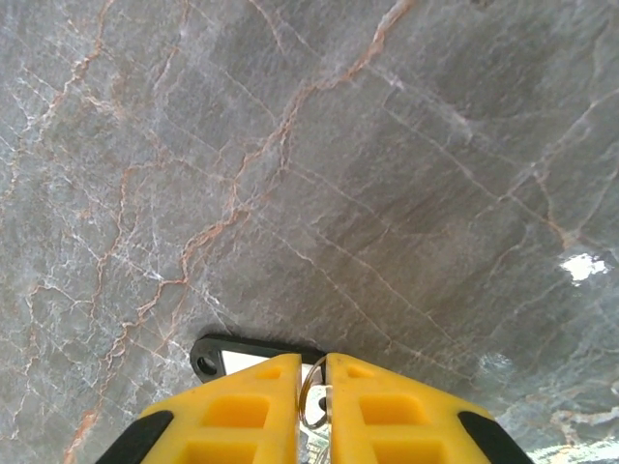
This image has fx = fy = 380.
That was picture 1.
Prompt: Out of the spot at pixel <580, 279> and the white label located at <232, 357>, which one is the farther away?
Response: The white label located at <232, 357>

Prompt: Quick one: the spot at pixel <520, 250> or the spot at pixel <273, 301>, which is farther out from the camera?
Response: The spot at pixel <273, 301>

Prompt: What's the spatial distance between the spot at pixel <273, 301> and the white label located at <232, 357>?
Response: Approx. 2.2 centimetres

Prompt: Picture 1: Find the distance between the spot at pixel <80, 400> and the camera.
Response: Approx. 14.4 centimetres

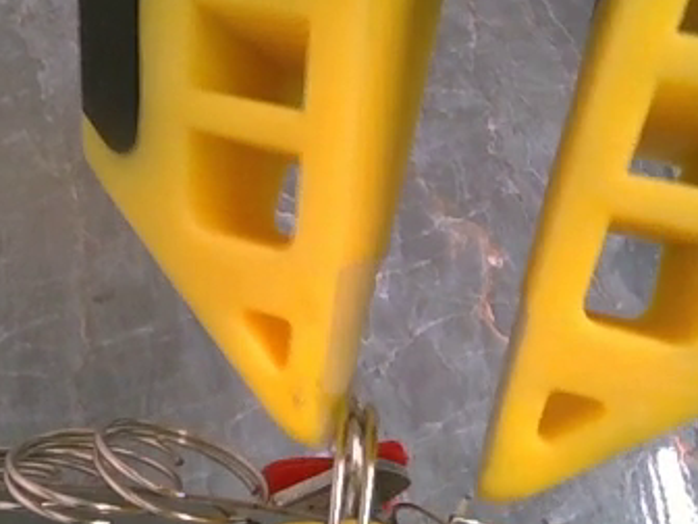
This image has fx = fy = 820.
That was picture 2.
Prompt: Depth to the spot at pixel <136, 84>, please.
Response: Approx. 7.2 centimetres

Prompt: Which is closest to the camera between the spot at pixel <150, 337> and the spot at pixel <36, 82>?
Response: The spot at pixel <150, 337>

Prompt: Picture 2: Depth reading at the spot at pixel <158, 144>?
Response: Approx. 7.3 centimetres

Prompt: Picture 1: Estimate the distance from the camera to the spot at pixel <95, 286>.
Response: Approx. 12.0 centimetres

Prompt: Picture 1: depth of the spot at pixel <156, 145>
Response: Approx. 9.6 centimetres

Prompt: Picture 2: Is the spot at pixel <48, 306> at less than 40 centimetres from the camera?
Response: Yes

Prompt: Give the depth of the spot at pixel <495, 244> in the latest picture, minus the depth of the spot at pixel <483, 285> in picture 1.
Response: 25.1 centimetres

